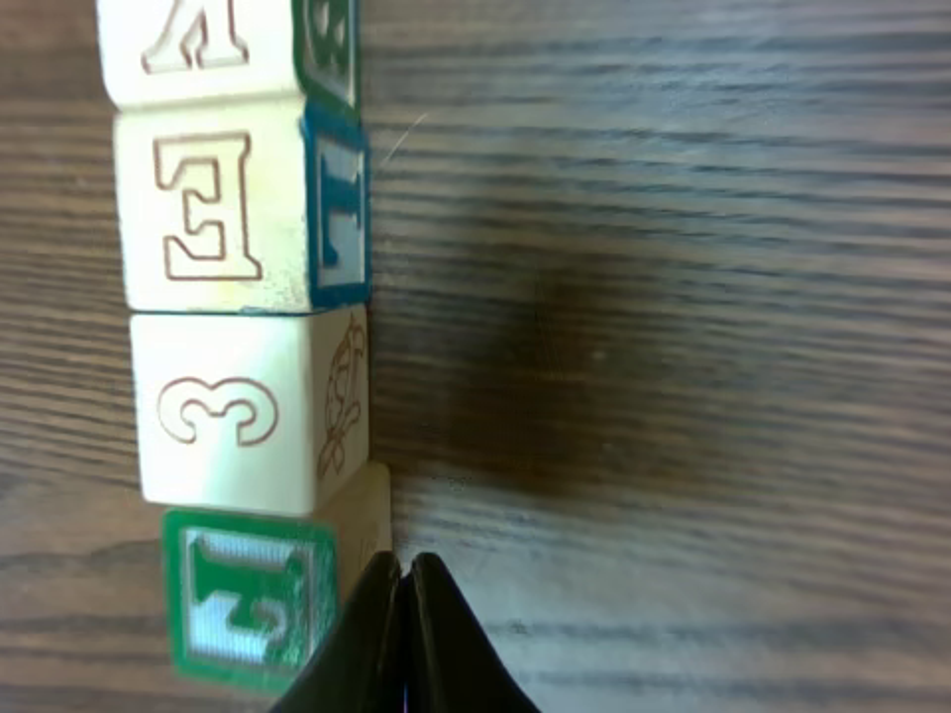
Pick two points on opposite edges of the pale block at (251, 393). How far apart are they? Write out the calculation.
True size ~ 3.0 cm
Endpoints: (248, 316), (257, 512)
Size in pixels = sqrt((257 - 248)**2 + (512 - 316)**2) = 196 px
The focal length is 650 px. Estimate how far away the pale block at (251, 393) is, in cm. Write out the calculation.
Depth = focal length * true size / size in pixels = 650 * 3.0 / 196 = 9.9 cm
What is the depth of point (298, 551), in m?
0.10
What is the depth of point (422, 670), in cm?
6.3
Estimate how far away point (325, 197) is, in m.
0.10
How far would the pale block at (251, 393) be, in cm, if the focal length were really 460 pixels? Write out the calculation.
Depth = focal length * true size / size in pixels = 460 * 3.0 / 196 = 7.0 cm
